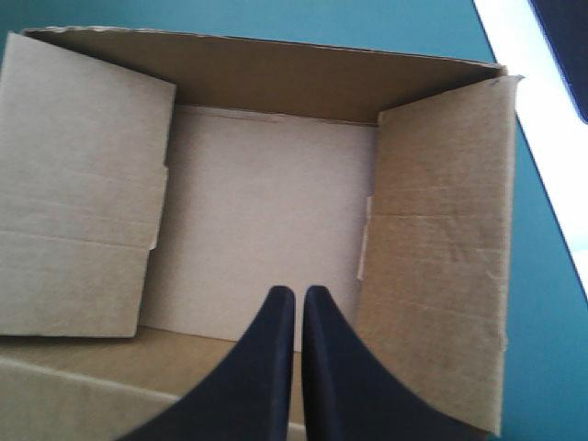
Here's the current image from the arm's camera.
(1) I'd like the distance from the camera to the spot at column 207, row 423. Report lengths in mm.
Solution: 62
(2) Distance from camera: which is greater, the spot at column 275, row 16 or the spot at column 231, row 392?
Solution: spot at column 275, row 16
(3) distance from camera to the spot at column 158, row 18 in mm?
Solution: 387
